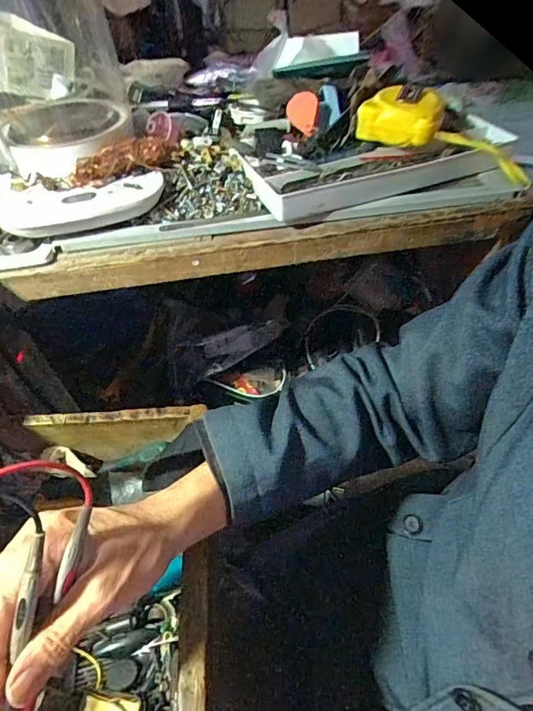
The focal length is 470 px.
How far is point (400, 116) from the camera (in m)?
0.472
